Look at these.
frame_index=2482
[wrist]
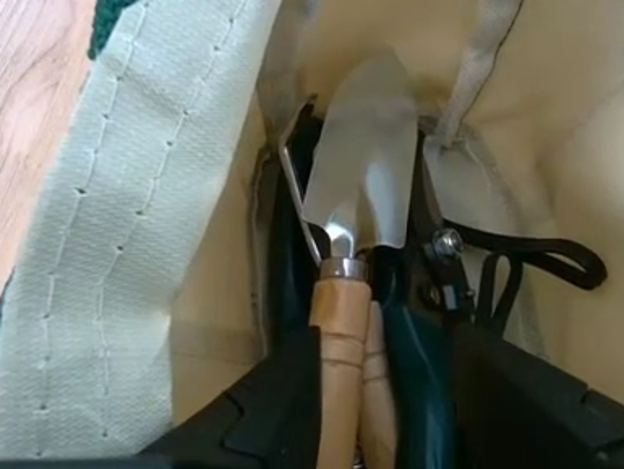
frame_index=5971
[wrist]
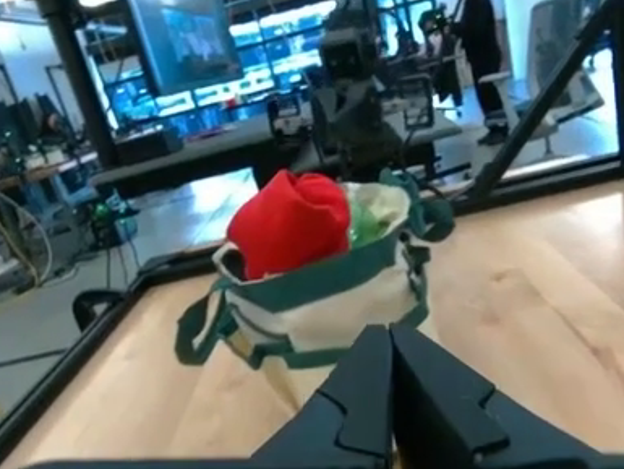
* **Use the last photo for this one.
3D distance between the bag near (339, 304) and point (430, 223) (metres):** 0.094
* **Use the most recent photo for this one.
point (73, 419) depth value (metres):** 0.487
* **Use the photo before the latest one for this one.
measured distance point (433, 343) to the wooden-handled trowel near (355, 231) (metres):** 0.040
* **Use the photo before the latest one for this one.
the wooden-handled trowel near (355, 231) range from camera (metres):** 0.160
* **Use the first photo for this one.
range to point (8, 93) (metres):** 0.230
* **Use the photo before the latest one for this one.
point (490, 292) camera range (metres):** 0.172
